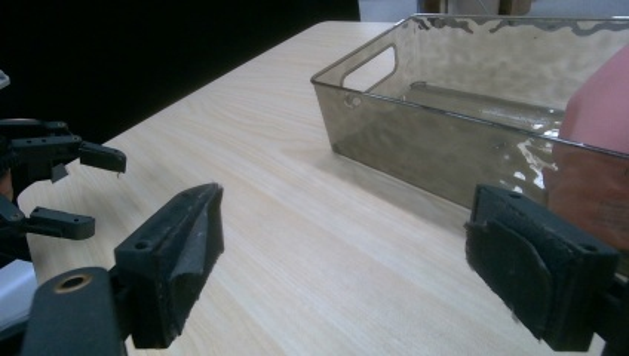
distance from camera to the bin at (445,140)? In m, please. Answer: 0.201
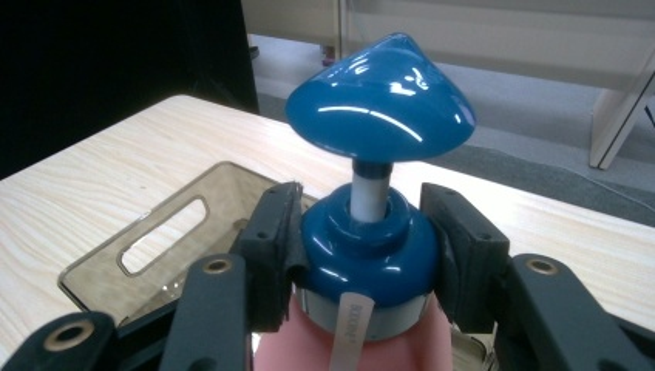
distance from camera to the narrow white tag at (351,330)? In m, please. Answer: 0.065
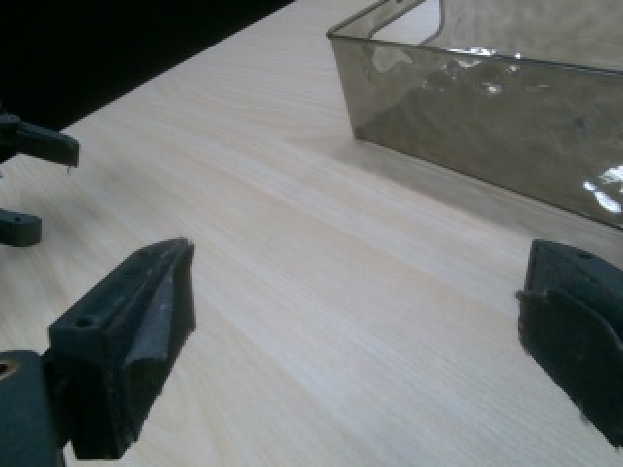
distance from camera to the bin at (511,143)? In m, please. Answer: 0.212
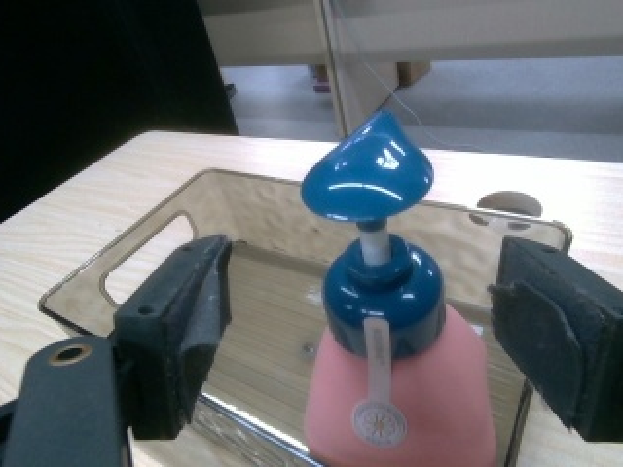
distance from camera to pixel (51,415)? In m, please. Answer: 0.052
